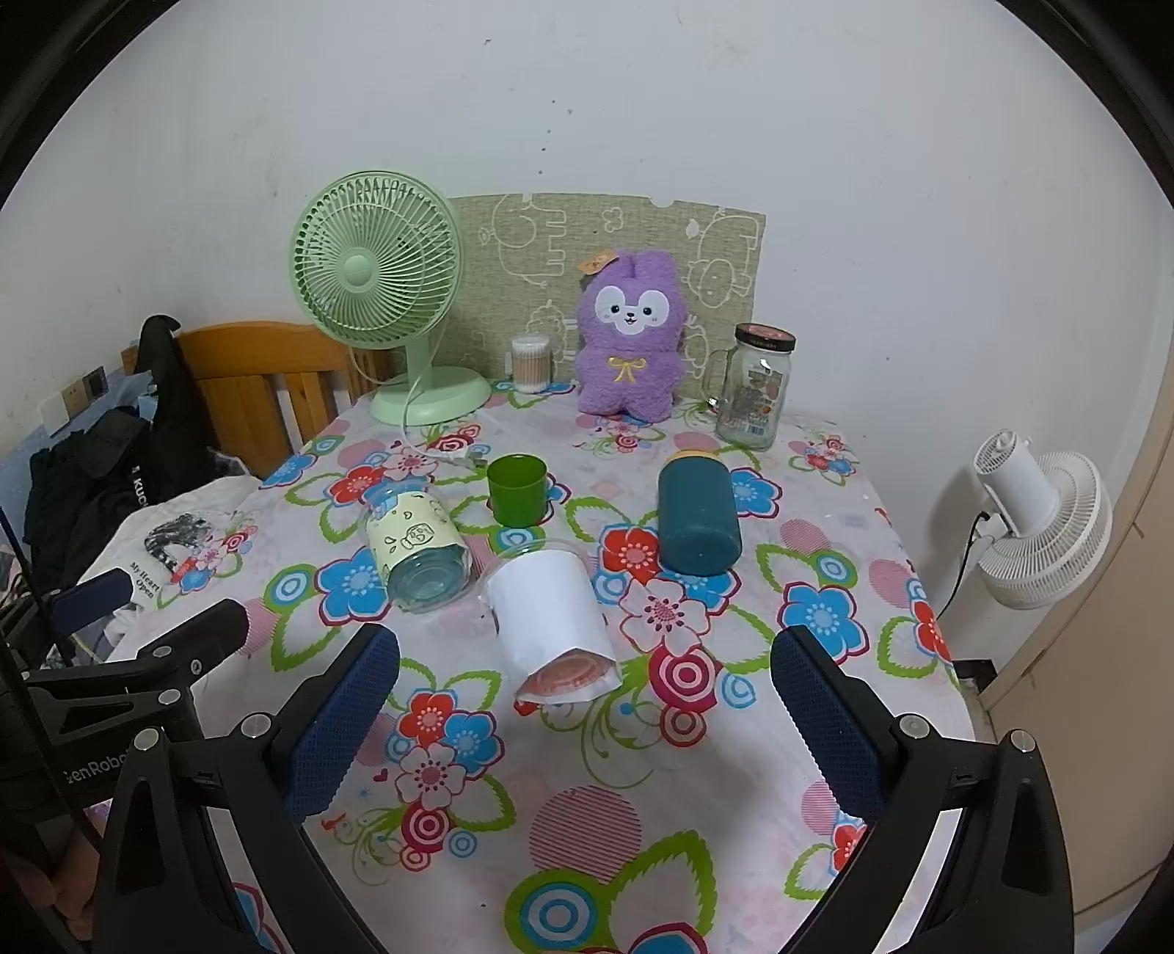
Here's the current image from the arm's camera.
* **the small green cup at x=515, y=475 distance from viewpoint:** 41 centimetres
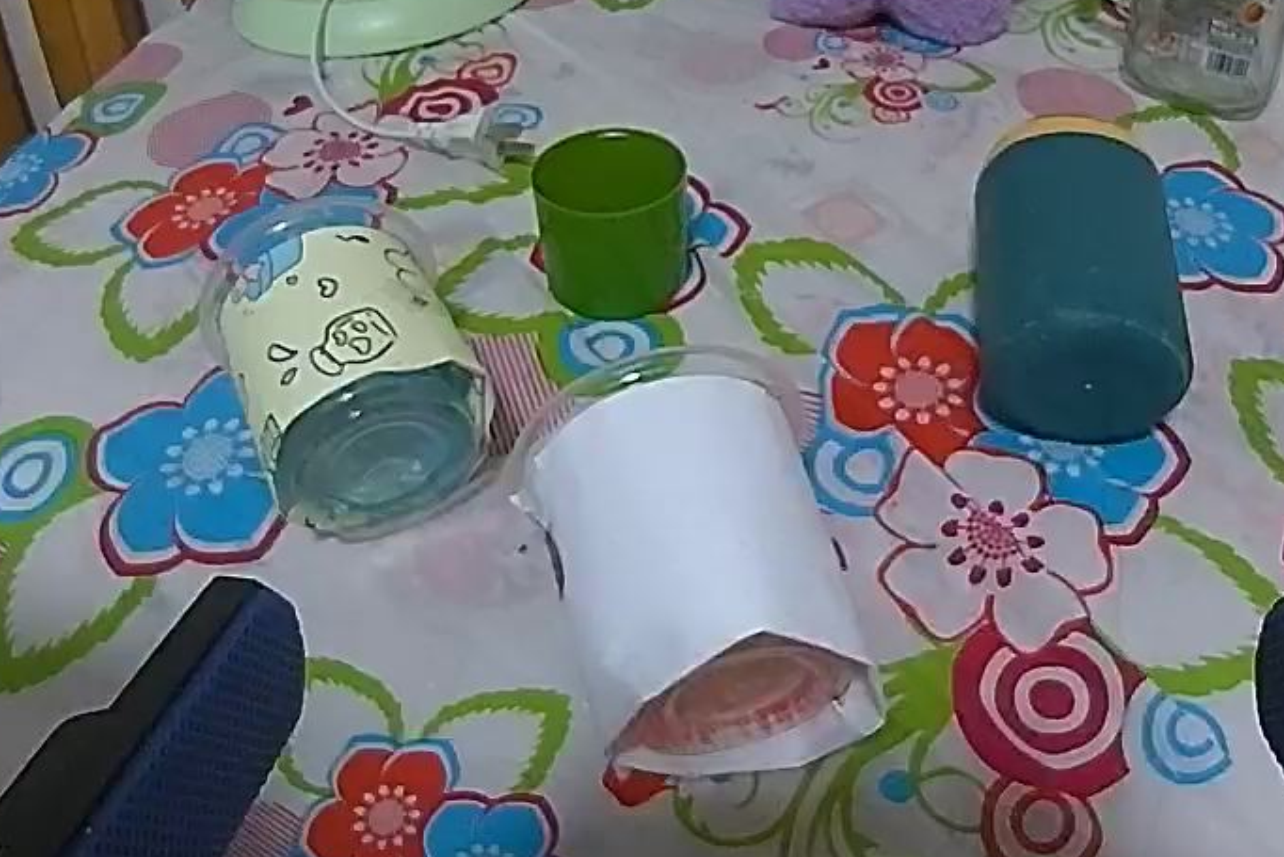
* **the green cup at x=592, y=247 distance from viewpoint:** 38 centimetres
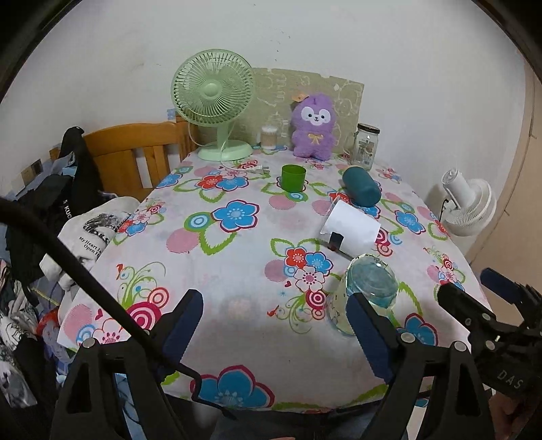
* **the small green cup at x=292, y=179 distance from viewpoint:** 42 centimetres
